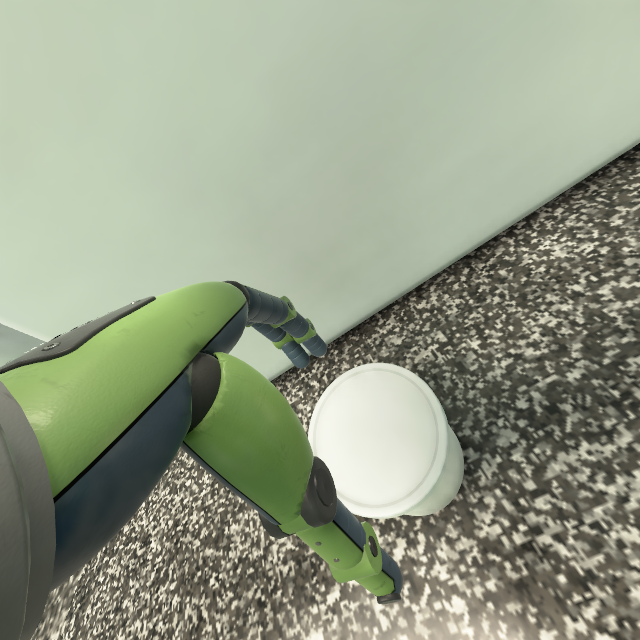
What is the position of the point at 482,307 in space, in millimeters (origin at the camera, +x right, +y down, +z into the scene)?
(178, -14, 315)

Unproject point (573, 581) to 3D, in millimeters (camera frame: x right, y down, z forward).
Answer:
(164, 169, 187)

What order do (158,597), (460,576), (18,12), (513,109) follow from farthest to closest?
(158,597)
(513,109)
(460,576)
(18,12)

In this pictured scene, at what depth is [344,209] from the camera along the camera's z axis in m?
0.261

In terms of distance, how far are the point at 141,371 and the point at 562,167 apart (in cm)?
40.9

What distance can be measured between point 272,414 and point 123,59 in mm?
216

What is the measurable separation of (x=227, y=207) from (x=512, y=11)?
9.56 inches

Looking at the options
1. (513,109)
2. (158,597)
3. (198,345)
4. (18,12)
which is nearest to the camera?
(198,345)

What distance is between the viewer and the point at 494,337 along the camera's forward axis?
29.2cm

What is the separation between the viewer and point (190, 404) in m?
0.069

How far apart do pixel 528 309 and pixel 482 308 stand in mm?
41

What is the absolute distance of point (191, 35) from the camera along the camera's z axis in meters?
0.164

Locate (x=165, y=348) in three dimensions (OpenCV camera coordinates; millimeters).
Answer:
(-37, 7, 69)

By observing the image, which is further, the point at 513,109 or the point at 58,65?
the point at 513,109

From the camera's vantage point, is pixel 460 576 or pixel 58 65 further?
pixel 460 576

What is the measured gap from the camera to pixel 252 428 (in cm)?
7.8

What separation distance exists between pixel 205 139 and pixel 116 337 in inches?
7.40

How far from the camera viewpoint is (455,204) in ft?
0.953

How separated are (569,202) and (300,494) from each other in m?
0.419

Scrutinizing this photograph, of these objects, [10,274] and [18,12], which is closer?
[18,12]

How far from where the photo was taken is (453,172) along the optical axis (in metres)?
0.267

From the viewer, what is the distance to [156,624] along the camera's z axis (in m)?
0.316

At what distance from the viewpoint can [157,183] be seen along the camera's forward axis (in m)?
0.207
